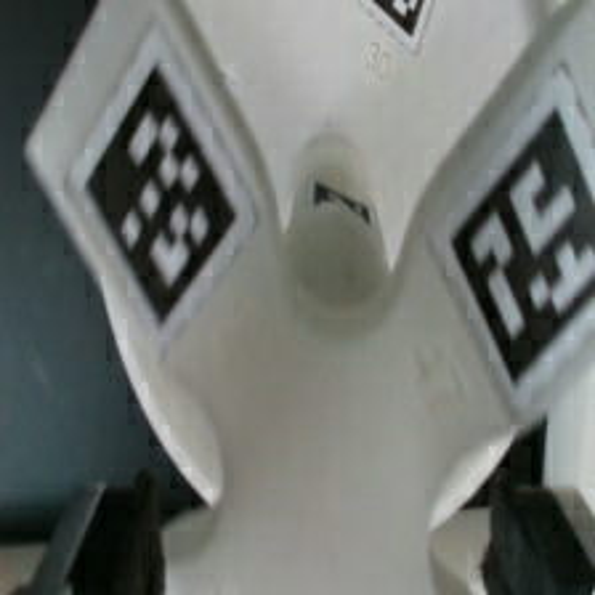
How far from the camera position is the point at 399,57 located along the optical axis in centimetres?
16.8

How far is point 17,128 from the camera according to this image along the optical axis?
0.618ft

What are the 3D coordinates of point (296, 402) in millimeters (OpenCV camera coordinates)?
(-1, 11, 78)

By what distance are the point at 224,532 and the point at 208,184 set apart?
4.1cm

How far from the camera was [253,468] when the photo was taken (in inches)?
3.22

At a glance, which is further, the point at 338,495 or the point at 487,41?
the point at 487,41

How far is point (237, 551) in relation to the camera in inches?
3.42

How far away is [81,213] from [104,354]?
0.157m

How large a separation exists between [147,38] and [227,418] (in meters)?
0.040

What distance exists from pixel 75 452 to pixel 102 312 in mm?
56

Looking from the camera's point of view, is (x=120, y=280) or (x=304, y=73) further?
(x=304, y=73)

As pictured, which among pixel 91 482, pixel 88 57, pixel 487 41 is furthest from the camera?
pixel 91 482

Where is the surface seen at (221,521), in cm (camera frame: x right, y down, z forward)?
(-1.6, 2.6, 8.6)

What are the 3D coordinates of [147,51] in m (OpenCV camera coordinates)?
(-0.025, -0.022, 0.067)

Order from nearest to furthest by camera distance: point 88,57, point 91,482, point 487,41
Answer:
point 88,57 → point 487,41 → point 91,482

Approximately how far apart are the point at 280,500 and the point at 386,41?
0.122 metres

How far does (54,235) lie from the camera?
20.0 centimetres

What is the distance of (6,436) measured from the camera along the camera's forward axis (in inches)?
9.15

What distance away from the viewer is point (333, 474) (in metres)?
0.081

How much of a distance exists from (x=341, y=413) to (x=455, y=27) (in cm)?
12.4

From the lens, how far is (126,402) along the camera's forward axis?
22.2 cm

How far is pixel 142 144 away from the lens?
0.070m

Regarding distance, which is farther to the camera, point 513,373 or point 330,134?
point 330,134
